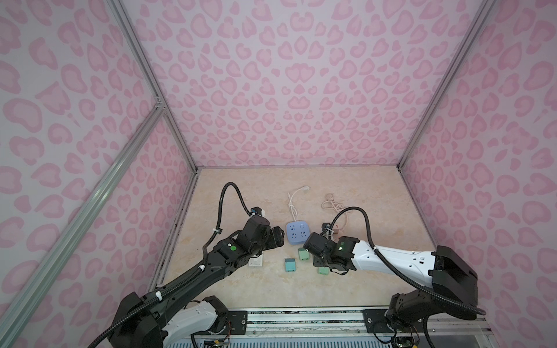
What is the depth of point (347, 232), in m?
0.966
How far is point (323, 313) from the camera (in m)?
0.777
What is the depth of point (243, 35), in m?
0.789
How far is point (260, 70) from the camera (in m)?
0.881
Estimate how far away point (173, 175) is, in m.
1.073
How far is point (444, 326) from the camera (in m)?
0.744
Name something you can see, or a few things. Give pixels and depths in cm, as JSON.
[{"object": "teal plug adapter", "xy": [290, 264], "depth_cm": 86.2}, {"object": "white power strip cable", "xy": [305, 188], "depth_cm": 111.2}, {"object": "aluminium base rail", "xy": [316, 325], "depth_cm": 75.1}, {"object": "aluminium frame diagonal bar", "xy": [66, 238], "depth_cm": 53.2}]
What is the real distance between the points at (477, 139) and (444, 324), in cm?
66.5
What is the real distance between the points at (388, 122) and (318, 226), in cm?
60.8
